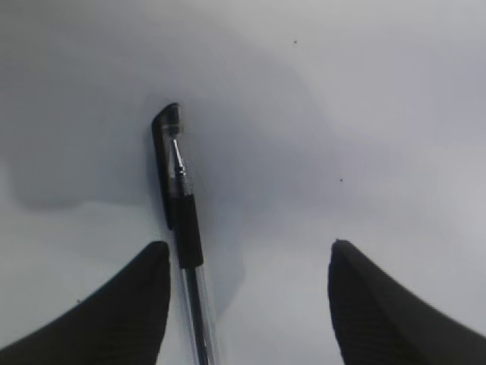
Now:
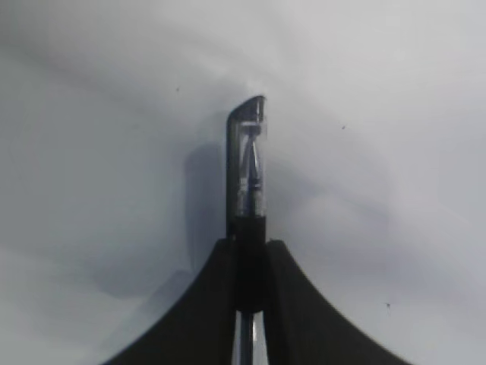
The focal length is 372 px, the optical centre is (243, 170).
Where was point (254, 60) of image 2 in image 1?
out of view
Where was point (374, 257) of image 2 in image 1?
[326, 143]
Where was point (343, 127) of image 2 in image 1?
[294, 36]
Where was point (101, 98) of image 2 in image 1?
[85, 22]
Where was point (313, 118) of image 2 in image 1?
[268, 29]
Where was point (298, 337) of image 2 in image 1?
on the gripper
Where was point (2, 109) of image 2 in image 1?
[4, 38]
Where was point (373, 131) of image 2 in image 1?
[320, 38]
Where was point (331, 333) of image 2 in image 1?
on the gripper
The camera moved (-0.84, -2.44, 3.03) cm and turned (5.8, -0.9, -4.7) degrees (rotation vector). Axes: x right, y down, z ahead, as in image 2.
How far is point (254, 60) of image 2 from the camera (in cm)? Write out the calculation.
Match in image 1: out of view, so can't triangulate
Estimated depth ≈ 14.0 cm
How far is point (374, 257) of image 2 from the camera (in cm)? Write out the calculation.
Match in image 1: (326, 143)
Lens distortion: small
With the camera's turn undone = (326, 143) rotated by (-5.8, 0.9, 4.7) degrees = (332, 188)
Shift in y = 188 − 257 = -69 px
Pixels from centre = 188 − 170 = 18 px
Depth = (focal length × move down − pixels from centre × move ahead) ÷ shift = (372 × (-2.44) − 18 × 3.03) ÷ (-69) = (-907.68 − 54.54) ÷ (-69) = -962.22 ÷ (-69) = 13.9 cm
